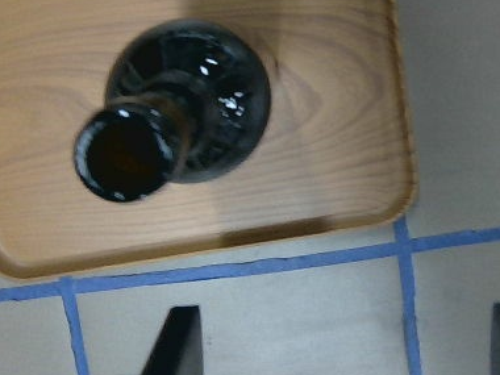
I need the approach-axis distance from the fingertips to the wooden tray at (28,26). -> 258 millimetres
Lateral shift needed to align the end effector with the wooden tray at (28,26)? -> left: 193 millimetres
